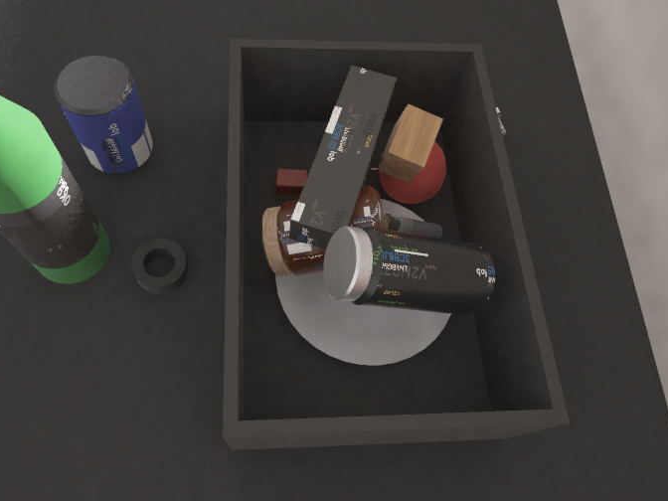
What's the camera's distance to the jar @ (408, 271)?
[1] 22.6 centimetres
[2] 12.1 centimetres
[3] 42.4 centimetres
-> 3
Depth reading at the can @ (104, 112)?
[1] 117.0 centimetres
[2] 178.4 centimetres
[3] 76.7 centimetres
[4] 50.3 centimetres
-> 4
how far the battery @ (413, 226) from the jar @ (408, 271)
[1] 23.8 centimetres
[2] 70.5 centimetres
[3] 41.0 centimetres
[4] 13.9 centimetres
-> 4
Find the distance between the battery @ (413, 226) and the camera.
[1] 30.0 centimetres
[2] 55.4 centimetres
[3] 16.3 centimetres
[4] 102.2 centimetres
-> 2
Give me the direct distance from the block @ (290, 181) to the can @ (104, 112).
[1] 35.1 centimetres
[2] 19.9 centimetres
-> 2
Where along the depth axis is the block @ (290, 181), counting from the camera?
[1] 18.8 centimetres
[2] 33.4 centimetres
[3] 10.6 centimetres
[4] 59.3 centimetres
-> 4
Could you work out the distance between point (260, 249) and point (357, 377)?
[1] 30.8 centimetres
[2] 16.7 centimetres
-> 2
